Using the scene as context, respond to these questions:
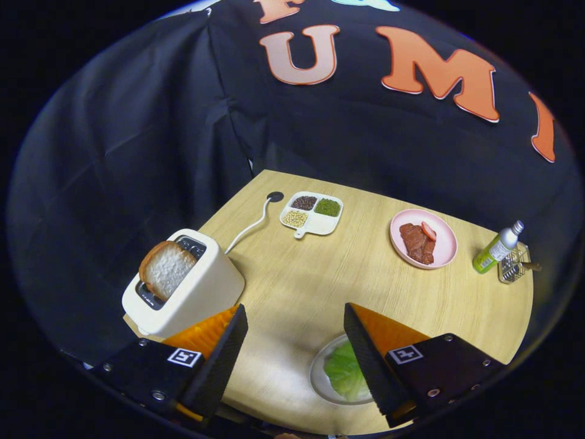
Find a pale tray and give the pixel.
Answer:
(319, 379)

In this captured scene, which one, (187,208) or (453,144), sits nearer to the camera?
(453,144)

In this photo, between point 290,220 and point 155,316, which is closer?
point 155,316

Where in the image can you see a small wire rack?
(514, 266)

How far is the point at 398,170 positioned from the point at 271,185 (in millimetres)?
440

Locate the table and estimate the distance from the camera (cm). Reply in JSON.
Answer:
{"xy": [296, 286], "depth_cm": 39.3}

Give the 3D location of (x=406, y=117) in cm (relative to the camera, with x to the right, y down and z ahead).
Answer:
(32.2, -33.7, 43.1)

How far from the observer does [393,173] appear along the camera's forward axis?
0.600 m

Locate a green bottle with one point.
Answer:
(496, 249)

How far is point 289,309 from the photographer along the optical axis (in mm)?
355

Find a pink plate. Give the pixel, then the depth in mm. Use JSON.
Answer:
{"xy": [442, 241], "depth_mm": 419}

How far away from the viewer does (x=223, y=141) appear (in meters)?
0.810

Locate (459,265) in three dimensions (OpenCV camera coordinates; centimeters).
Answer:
(41.8, 12.6, 35.6)

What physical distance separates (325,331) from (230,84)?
101.7 centimetres

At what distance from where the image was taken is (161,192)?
27.28 inches

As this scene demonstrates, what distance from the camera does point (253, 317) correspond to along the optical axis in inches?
13.65

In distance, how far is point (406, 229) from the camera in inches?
17.72

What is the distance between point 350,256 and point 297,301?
0.167 meters

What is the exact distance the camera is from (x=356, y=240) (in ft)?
1.539

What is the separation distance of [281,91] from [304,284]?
725mm

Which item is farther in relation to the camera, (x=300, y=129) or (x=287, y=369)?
(x=300, y=129)

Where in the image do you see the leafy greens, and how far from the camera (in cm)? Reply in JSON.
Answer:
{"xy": [343, 370], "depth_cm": 22.0}

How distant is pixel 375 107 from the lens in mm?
463
